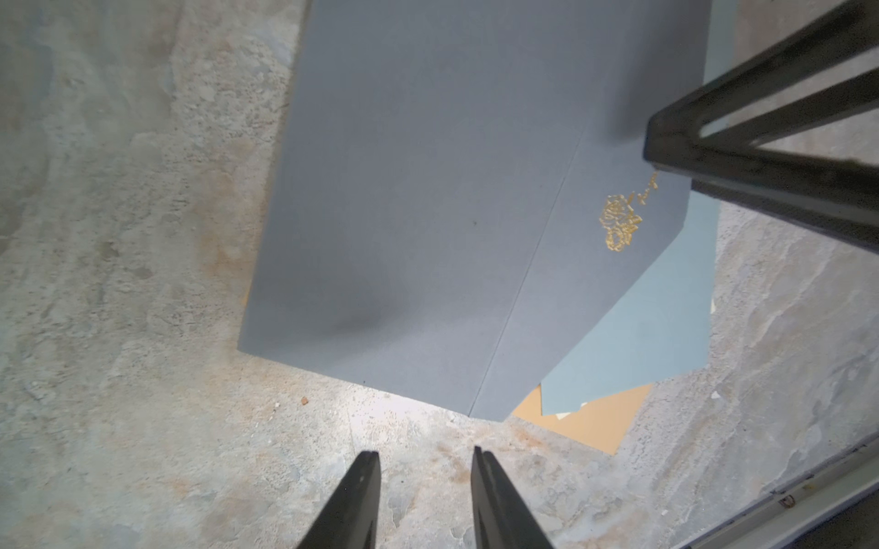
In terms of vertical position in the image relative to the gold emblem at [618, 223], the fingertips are further down.
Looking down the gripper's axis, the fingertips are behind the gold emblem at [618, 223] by 0.077 m.
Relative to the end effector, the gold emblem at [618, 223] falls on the right.
